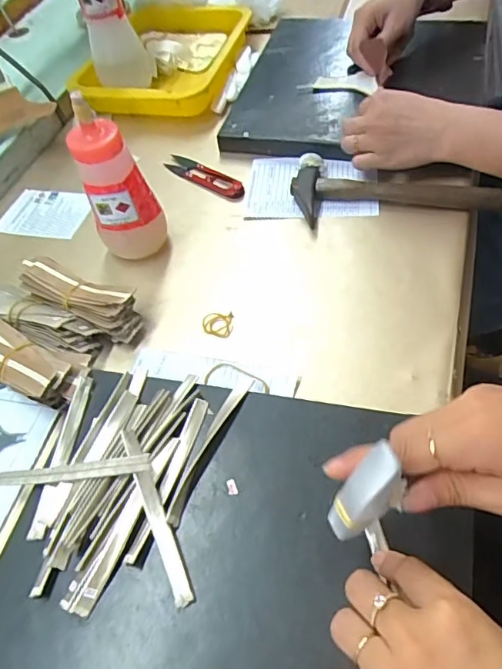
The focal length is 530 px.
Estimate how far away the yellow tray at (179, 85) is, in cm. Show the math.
Edges: (70, 77), (225, 83)
Actual span ≈ 21.9 cm
Span in the image = sqrt((225 - 70)^2 + (83 - 77)^2) = 155 px
Depth = focal length * actual span / span in the image = 530 * 21.9 / 155 = 74.9 cm
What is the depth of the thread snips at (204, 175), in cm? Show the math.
Edges: (164, 163), (241, 199)
Actual span ≈ 9.7 cm
Span in the image = sqrt((241 - 164)^2 + (199 - 163)^2) = 85 px
Depth = focal length * actual span / span in the image = 530 * 9.7 / 85 = 60.5 cm
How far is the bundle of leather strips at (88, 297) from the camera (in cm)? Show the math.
Edges: (19, 277), (143, 326)
Actual span ≈ 12.4 cm
Span in the image = sqrt((143 - 19)^2 + (326 - 277)^2) = 133 px
Depth = focal length * actual span / span in the image = 530 * 12.4 / 133 = 49.4 cm
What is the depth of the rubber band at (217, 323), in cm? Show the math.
Edges: (202, 325), (233, 325)
Actual span ≈ 2.8 cm
Span in the image = 233 - 202 = 31 px
Depth = focal length * actual span / span in the image = 530 * 2.8 / 31 = 47.9 cm
